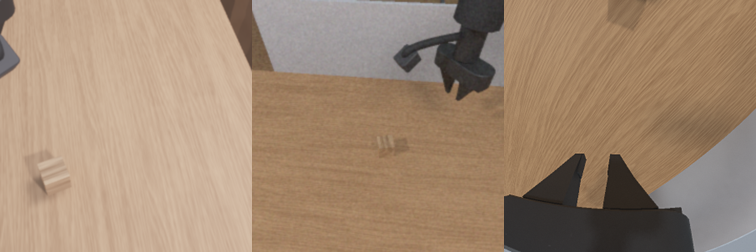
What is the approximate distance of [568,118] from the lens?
248mm

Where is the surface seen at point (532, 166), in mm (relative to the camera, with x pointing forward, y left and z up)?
(325, 221, -91)

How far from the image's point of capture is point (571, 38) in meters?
0.180

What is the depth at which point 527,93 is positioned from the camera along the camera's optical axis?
224 millimetres

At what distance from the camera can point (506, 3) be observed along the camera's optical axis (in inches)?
5.60

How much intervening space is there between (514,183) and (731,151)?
68.4 centimetres

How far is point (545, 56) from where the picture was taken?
0.192 m

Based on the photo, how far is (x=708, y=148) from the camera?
0.904 ft

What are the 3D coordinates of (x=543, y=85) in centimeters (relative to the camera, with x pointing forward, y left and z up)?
(21.7, 12.6, 5.8)

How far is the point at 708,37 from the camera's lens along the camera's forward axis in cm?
17.1

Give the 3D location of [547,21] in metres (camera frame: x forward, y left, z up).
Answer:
(0.165, 0.107, 0.131)

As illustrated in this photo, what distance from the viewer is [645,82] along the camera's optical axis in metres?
0.212

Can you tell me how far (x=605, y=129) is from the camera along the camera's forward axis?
0.258 m
